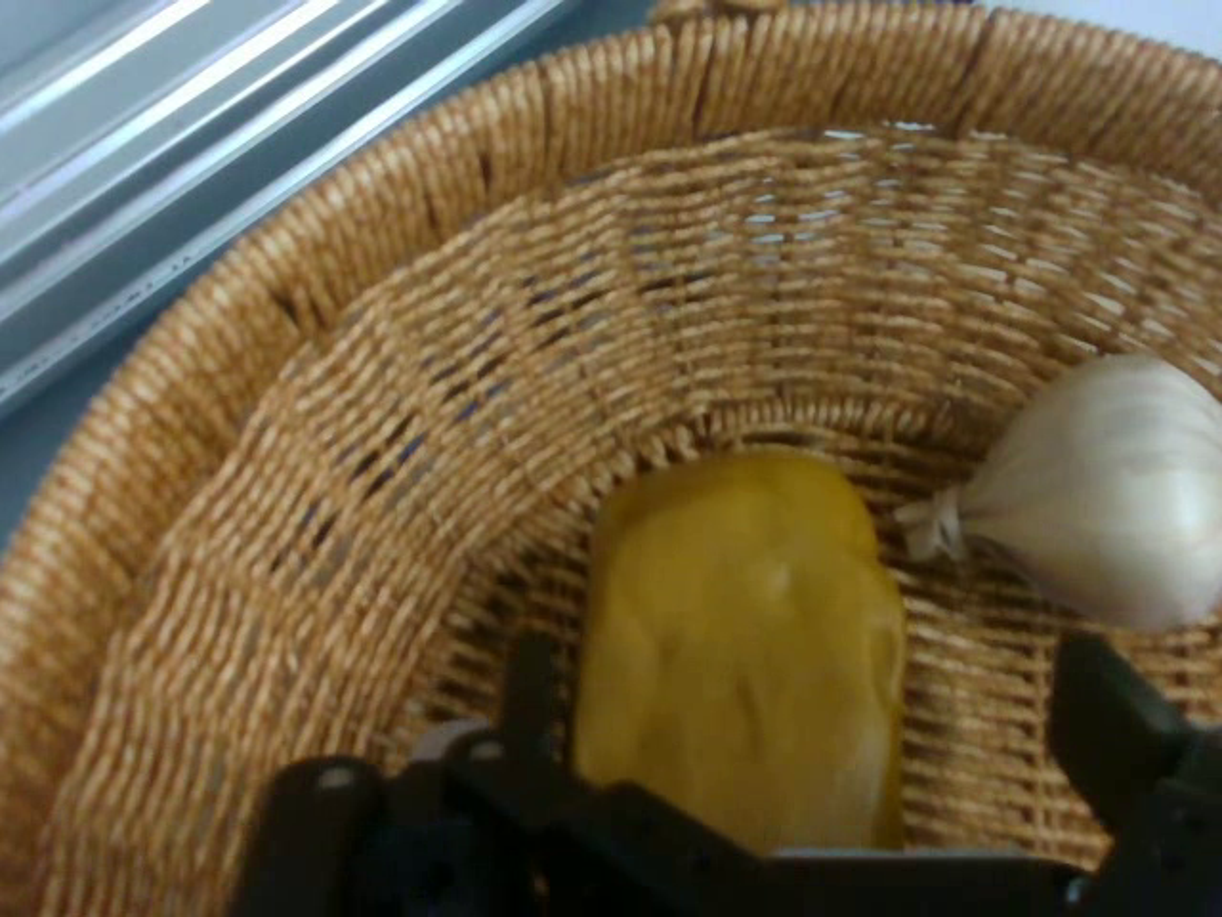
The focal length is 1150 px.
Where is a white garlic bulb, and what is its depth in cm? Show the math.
Location: (1108, 490)
Edge pixels: (1057, 377), (1057, 602)
Span in the image = 602 − 377 = 225 px
Actual span ≈ 4.1 cm
Depth = focal length × actual span ÷ span in the image = 1150 × 4.1 ÷ 225 = 21.0 cm
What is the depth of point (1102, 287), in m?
0.23
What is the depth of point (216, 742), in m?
0.19
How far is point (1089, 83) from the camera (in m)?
0.20
